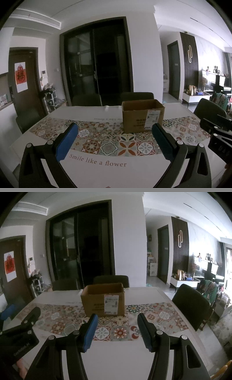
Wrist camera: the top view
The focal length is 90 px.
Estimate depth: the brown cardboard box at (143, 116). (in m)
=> 0.452 m
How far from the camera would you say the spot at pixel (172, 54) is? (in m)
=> 2.735 m
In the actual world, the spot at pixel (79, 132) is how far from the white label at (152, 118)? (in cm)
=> 46.6 cm
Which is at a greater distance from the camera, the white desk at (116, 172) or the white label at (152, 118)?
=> the white label
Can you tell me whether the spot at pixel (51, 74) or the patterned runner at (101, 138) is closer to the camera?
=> the patterned runner at (101, 138)
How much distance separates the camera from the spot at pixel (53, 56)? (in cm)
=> 165.2 cm
